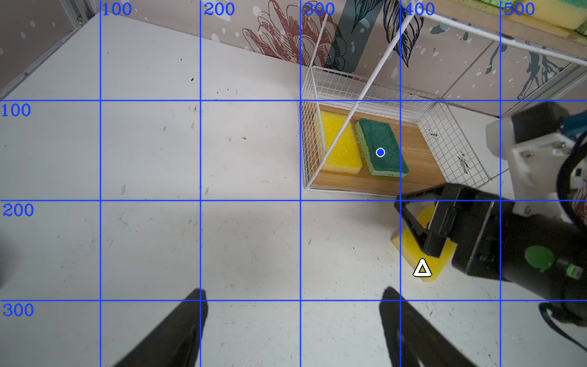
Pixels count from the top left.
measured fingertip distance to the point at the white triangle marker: 28.5 centimetres
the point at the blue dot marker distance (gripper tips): 33.9 centimetres
